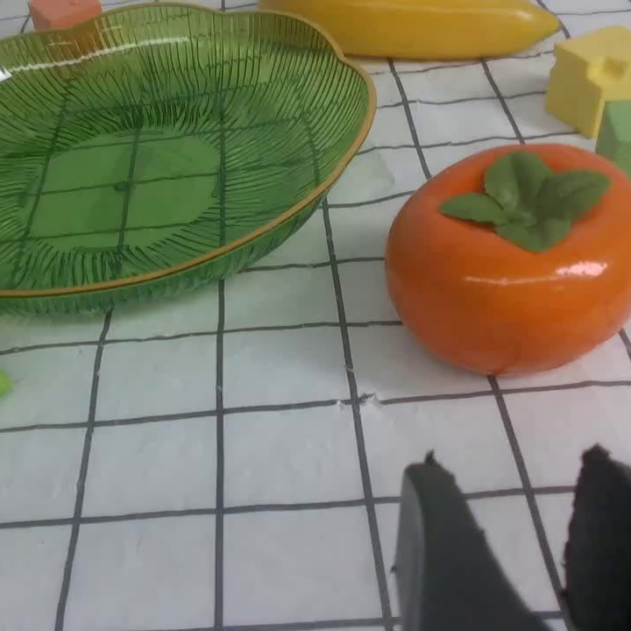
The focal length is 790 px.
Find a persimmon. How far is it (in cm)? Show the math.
Position in the image: (517, 262)
Edges: (510, 145), (531, 372)
Size in pixels = sqrt((531 - 510)^2 + (372 - 145)^2) = 228 px
Actual size: about 7.4 cm
Distance from the camera = focal length * actual size / size in pixels = 790 * 7.4 / 228 = 25.6 cm
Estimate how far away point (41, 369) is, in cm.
31.2
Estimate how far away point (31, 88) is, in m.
0.45
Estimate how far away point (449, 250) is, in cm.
24.9
